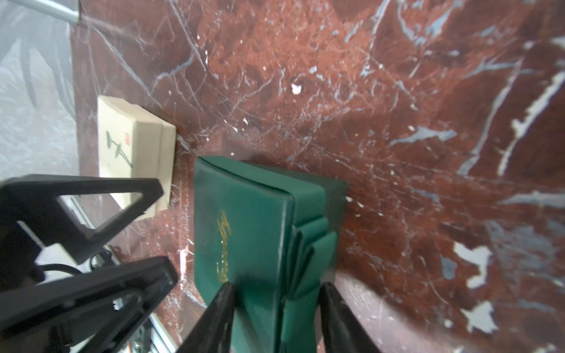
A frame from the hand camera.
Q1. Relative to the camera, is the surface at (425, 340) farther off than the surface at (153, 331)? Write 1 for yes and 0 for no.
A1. 0

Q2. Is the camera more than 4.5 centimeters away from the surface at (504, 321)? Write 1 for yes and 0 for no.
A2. 1

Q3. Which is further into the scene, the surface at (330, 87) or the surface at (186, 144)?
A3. the surface at (186, 144)

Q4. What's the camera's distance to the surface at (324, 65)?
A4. 10.4 centimeters

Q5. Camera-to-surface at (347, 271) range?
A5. 10.9 centimeters

